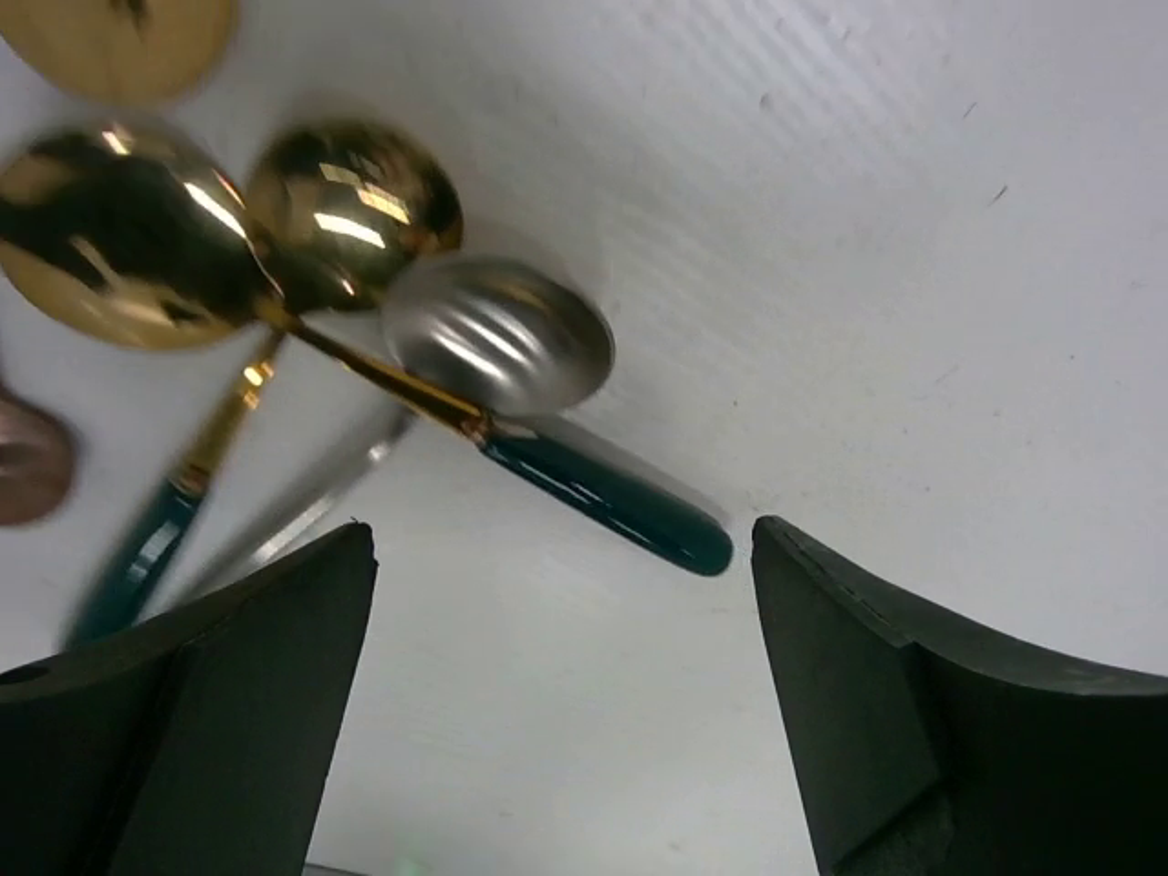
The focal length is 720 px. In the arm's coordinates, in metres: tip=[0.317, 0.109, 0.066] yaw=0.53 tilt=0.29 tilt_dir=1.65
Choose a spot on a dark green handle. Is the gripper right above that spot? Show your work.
Dark green handle: pixel (659, 521)
Going straight down, the gripper lands at: (548, 445)
Offset right in the image ≈ 0.029 m
Offset up in the image ≈ -0.026 m
Image right, in the arm's axes = (cos(yaw), sin(yaw)) = (cos(0.53), sin(0.53)) = (0.863, 0.506)
Image up, in the arm's axes = (-sin(yaw), cos(yaw)) = (-0.506, 0.863)
Move = offset right × image right + offset up × image up = 0.029 × (0.863, 0.506) + (-0.026) × (-0.506, 0.863) = (0.038, -0.008) m
Goal = tip + move = (0.317, 0.109) + (0.038, -0.008) = (0.355, 0.101) m
Distance to move = √(0.038² + (-0.008)²) = 0.039 m
Lined up (within 0.02 m)? 0.039 ≥ 0.02, so no
